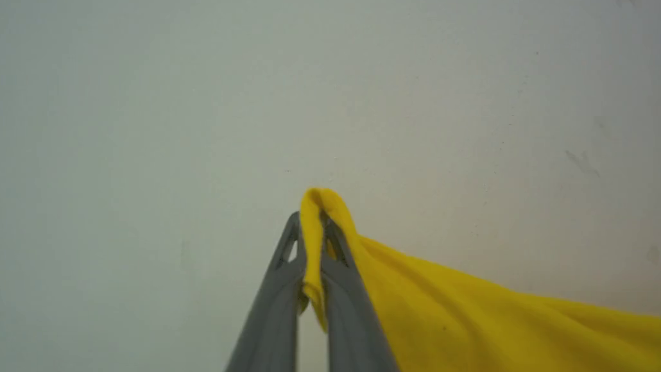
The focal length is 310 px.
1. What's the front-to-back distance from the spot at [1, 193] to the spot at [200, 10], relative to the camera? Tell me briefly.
That's about 0.070 m.
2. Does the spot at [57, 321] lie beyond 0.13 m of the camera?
yes
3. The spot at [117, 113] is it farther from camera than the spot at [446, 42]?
no
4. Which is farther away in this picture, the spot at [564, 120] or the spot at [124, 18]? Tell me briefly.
It's the spot at [564, 120].
